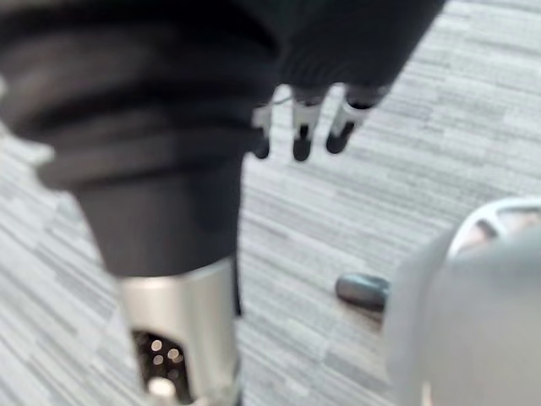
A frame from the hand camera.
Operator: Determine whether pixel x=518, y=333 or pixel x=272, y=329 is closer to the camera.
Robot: Pixel x=518, y=333.
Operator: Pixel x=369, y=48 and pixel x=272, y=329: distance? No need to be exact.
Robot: ~23 in.
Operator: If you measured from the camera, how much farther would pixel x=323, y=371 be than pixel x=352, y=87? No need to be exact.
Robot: ~17 in.
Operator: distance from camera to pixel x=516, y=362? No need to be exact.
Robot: ~6 in.
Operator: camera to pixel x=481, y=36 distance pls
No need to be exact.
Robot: ~21 in.
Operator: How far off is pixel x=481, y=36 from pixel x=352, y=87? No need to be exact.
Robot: ~28 in.
